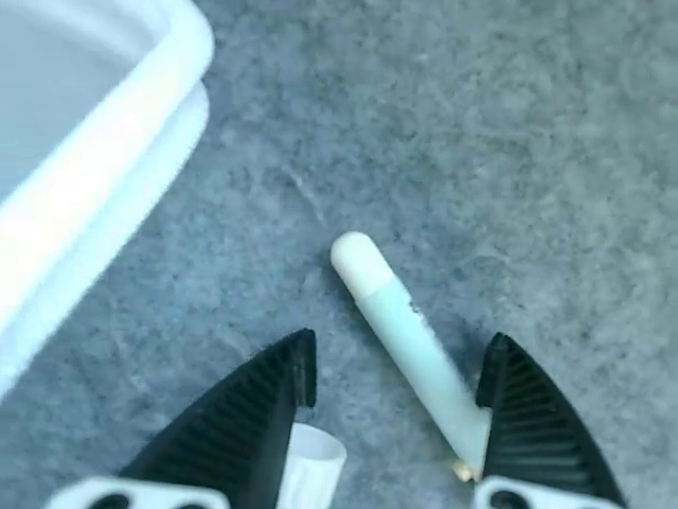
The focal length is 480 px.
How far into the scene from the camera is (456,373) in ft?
0.382

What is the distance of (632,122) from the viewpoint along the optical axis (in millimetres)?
125

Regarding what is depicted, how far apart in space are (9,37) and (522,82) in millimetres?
124

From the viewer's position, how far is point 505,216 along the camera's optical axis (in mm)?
123

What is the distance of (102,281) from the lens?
0.115 m

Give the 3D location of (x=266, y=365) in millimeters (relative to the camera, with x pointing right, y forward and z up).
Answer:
(-19, 105, -24)

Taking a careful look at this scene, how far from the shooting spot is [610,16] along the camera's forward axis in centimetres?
12.4

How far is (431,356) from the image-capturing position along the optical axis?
0.114 m

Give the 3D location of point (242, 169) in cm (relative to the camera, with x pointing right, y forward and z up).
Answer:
(-2.7, 11.7, 2.1)

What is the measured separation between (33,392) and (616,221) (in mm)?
152

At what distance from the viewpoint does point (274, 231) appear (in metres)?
0.118

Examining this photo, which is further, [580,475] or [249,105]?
[249,105]

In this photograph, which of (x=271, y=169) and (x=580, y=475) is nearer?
(x=580, y=475)

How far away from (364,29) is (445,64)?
0.022 m

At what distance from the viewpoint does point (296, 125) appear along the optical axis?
117 mm

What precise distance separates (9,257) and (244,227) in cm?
5.7

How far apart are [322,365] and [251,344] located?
0.019m

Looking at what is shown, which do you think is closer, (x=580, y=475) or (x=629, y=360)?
(x=580, y=475)

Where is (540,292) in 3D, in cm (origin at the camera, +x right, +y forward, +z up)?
(4.9, 12.5, -1.0)

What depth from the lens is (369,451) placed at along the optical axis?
0.403 feet
